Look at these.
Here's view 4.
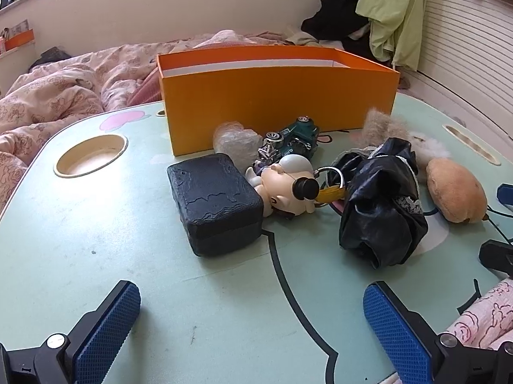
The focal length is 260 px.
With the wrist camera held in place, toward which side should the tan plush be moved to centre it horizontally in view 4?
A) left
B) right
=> A
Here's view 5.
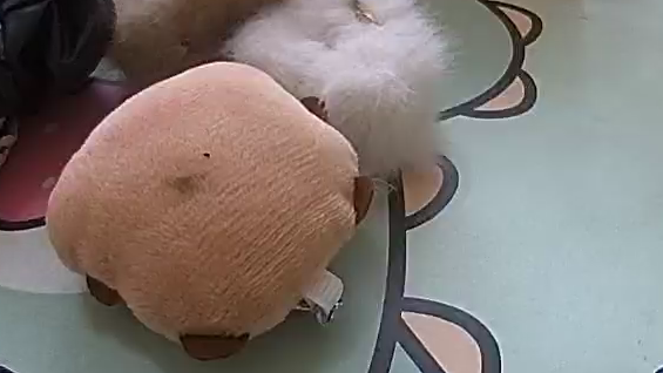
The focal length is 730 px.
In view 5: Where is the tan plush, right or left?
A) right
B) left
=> B
